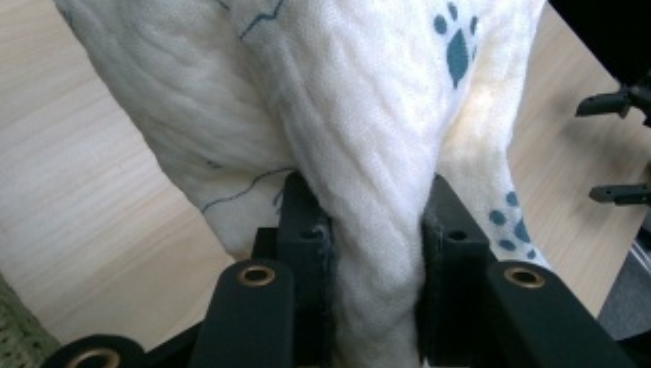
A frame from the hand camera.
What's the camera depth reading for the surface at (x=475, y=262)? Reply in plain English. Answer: From where the picture was taken, the surface at (x=475, y=262) is about 7.7 cm away.
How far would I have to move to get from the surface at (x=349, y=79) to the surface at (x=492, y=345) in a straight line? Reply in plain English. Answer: The distance separating the surface at (x=349, y=79) and the surface at (x=492, y=345) is roughly 4.8 cm.
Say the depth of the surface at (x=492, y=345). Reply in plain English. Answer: The distance from the camera to the surface at (x=492, y=345) is 7.3 cm.
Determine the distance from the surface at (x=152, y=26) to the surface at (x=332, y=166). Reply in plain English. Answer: In the real scene, the surface at (x=152, y=26) and the surface at (x=332, y=166) are separated by 4.1 cm, point to point.
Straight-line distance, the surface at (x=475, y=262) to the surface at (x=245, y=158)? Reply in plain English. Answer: The distance separating the surface at (x=475, y=262) and the surface at (x=245, y=158) is roughly 4.8 cm.
